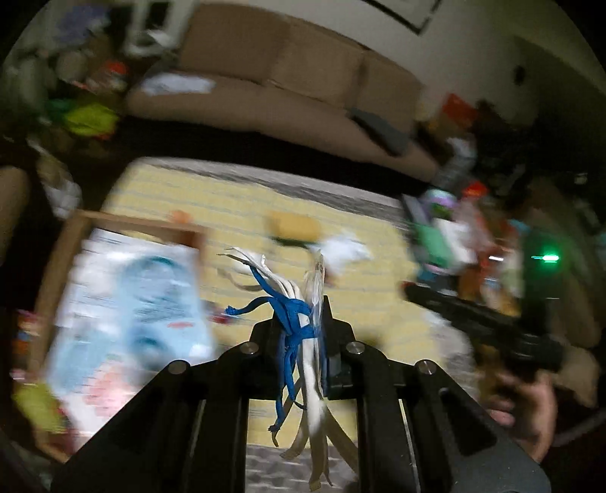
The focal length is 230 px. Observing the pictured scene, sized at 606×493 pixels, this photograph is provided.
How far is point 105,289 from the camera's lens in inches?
7.78

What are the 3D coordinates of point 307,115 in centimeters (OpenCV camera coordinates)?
(3.2, -63.1, 101.4)

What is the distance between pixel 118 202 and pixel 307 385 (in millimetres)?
492

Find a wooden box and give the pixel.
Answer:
[68, 243]

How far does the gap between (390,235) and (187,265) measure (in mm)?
531

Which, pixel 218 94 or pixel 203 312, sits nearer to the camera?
pixel 203 312

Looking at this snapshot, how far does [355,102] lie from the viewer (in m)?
1.329

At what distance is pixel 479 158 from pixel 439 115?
58.0 centimetres

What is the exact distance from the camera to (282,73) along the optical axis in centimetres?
108.6

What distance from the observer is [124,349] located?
0.555 ft

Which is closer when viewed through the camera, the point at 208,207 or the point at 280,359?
the point at 280,359

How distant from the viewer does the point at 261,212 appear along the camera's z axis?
491 mm

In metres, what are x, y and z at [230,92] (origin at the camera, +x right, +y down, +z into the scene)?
(-0.334, -0.719, 0.899)

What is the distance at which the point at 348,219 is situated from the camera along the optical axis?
593mm

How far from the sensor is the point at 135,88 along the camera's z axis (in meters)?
0.656

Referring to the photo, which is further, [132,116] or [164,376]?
[132,116]

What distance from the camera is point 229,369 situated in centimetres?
6.8

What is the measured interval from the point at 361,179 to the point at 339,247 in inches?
34.20
